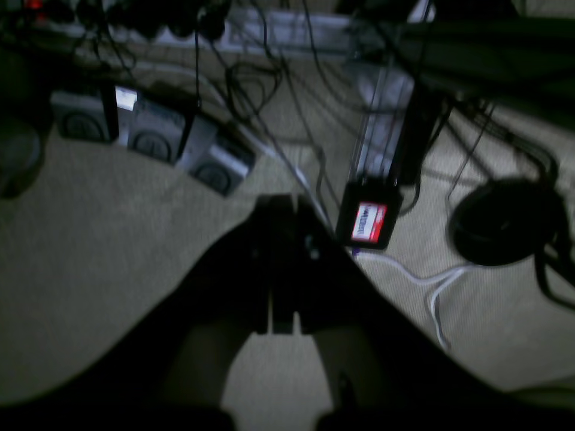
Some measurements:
**Question:** Check whether the distance from the camera to the surface at (106, 43) exceeds 30 centimetres.
**Answer:** Yes

**Question:** Looking at this photo, what's the depth of the surface at (280, 184)? A rough figure will do.
**Answer:** 66 centimetres

**Question:** What is the distance between the camera and the surface at (39, 192)? A rough figure will do.
**Answer:** 67 centimetres

**Question:** Estimate the distance between the camera and the surface at (168, 131). A rough figure will do.
**Answer:** 56 centimetres

**Question:** whether the surface at (303, 412) is farther from the viewer than the surface at (504, 285)
**Answer:** Yes

**Question:** Given 40 centimetres, is the surface at (4, 392) nearer the camera than that?
**Answer:** No

**Question:** Between the surface at (39, 192) and the surface at (504, 285), what's the distance? A rough figure will do.
**Answer:** 108 centimetres

